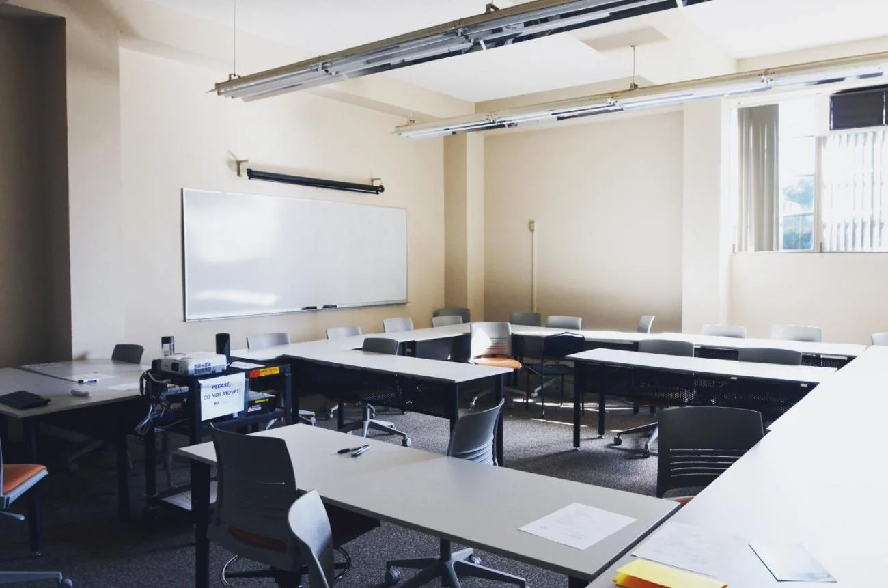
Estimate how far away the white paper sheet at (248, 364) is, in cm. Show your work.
Edges: (231, 363), (264, 366)
Real span ≈ 21.4 cm
Span in pixels = sqrt((264 - 231)^2 + (366 - 363)^2) = 33 px
Focal length ≈ 660 px
Distance from the camera = focal length * real span / span in pixels = 660 * 21.4 / 33 = 428.0 cm
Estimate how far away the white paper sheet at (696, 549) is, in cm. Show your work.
Edges: (638, 546), (729, 570)
Real span ≈ 25.6 cm
Span in pixels = sqrt((729 - 638)^2 + (570 - 546)^2) = 94 px
Distance from the camera = focal length * real span / span in pixels = 660 * 25.6 / 94 = 179.7 cm
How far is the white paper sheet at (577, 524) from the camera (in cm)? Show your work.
Edges: (519, 529), (635, 519)
Real span ≈ 36.1 cm
Span in pixels = sqrt((635 - 519)^2 + (529 - 519)^2) = 116 px
Distance from the camera = focal length * real span / span in pixels = 660 * 36.1 / 116 = 205.4 cm
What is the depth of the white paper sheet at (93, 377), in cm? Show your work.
Edges: (70, 379), (110, 375)
Real span ≈ 26.7 cm
Span in pixels = sqrt((110 - 70)^2 + (379 - 375)^2) = 40 px
Distance from the camera = focal length * real span / span in pixels = 660 * 26.7 / 40 = 440.6 cm
